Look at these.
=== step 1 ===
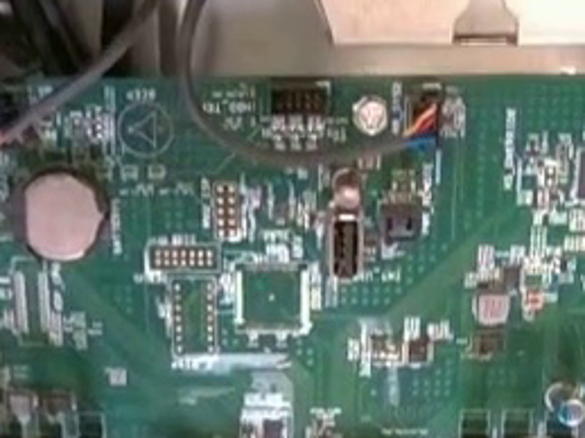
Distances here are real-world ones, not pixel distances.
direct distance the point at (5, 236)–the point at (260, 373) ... 6.8 centimetres.
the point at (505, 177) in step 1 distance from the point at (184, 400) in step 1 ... 9.1 centimetres.
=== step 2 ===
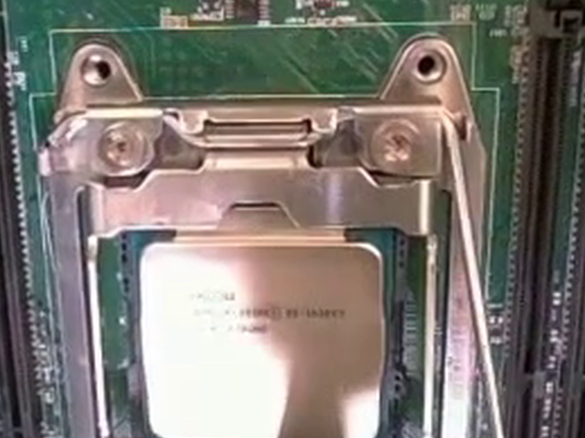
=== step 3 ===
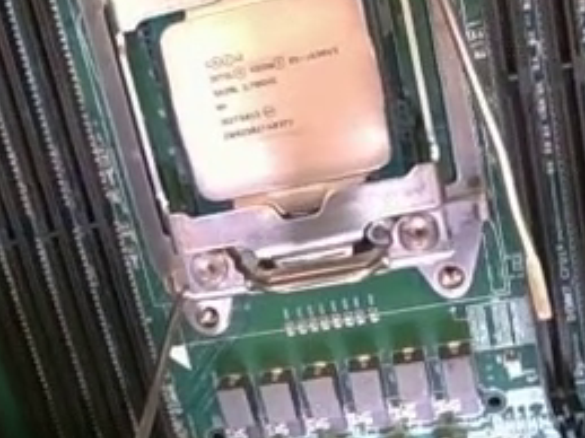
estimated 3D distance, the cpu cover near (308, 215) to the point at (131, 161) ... 4.2 centimetres.
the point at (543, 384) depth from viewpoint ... 20.0 centimetres.
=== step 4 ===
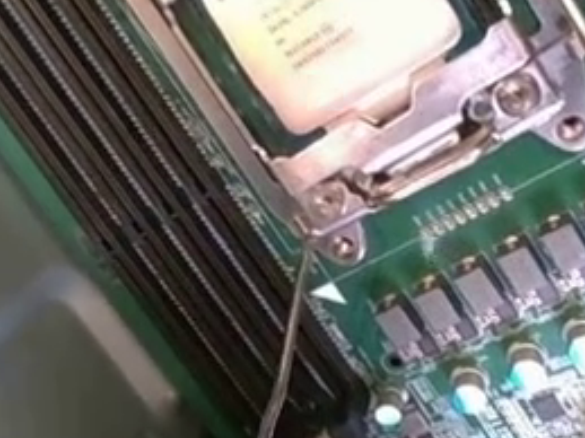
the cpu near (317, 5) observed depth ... 18.0 centimetres.
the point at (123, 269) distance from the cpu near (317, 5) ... 8.3 centimetres.
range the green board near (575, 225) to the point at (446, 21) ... 5.1 centimetres.
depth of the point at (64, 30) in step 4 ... 20.0 centimetres.
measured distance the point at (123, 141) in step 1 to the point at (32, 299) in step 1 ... 4.4 centimetres.
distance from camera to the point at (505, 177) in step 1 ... 20.2 centimetres.
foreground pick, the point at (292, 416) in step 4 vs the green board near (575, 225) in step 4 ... The green board near (575, 225) in step 4.
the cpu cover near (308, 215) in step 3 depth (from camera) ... 18.9 centimetres.
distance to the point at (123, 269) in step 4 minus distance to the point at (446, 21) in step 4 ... 4.4 centimetres.
